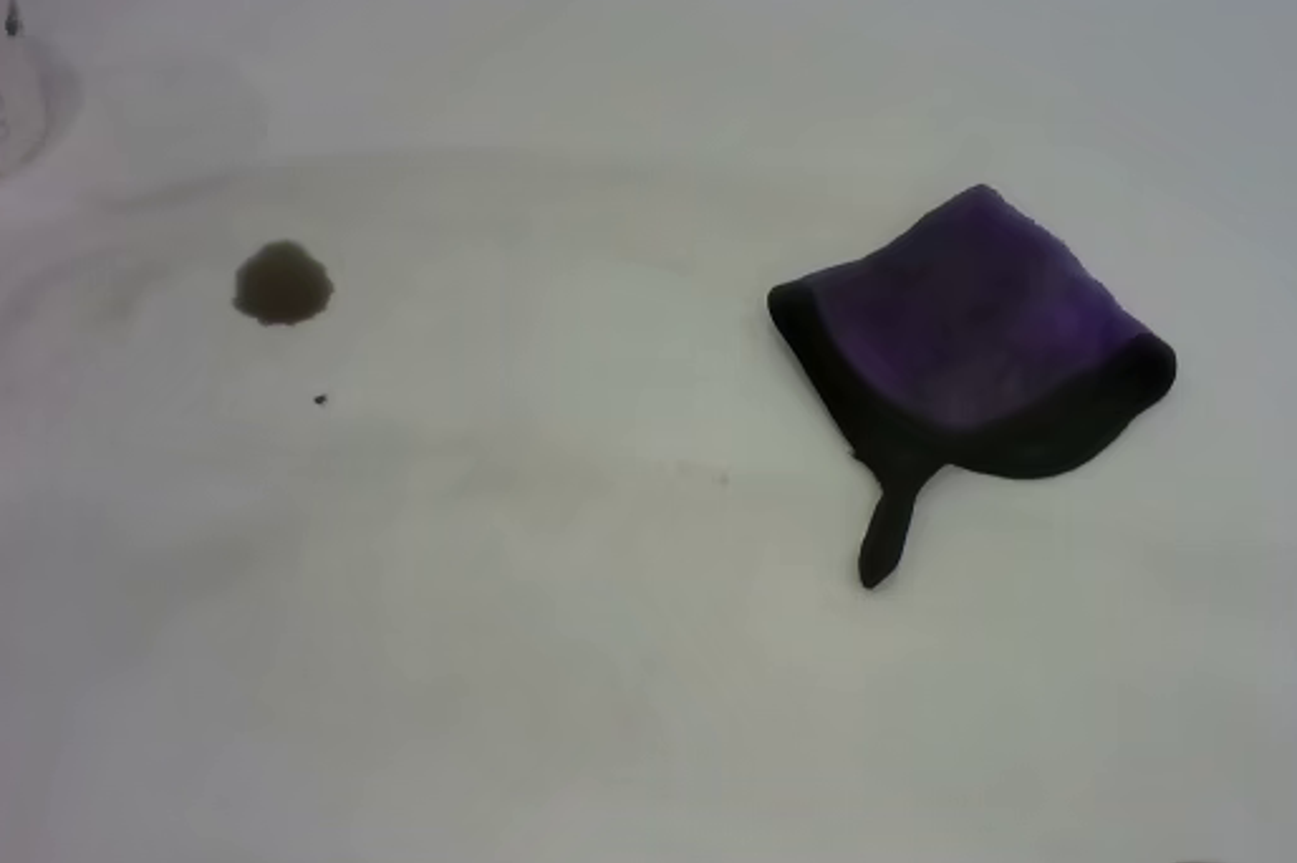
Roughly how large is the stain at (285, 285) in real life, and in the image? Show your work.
Actual size ≈ 3.3 cm
Edges: (254, 317), (312, 258)
Apparent size = √((312 - 254)² + (317 - 258)²) = 83 px
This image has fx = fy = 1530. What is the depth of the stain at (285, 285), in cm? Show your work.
Distance = focal length · actual size / apparent size = 1530 · 3.3 / 83 = 60.8 cm
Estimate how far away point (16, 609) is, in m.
0.519
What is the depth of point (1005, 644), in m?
0.526
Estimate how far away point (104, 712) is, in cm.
50.1
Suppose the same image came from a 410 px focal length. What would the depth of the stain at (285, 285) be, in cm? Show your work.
Distance = focal length · actual size / apparent size = 410 · 3.3 / 83 = 16.3 cm
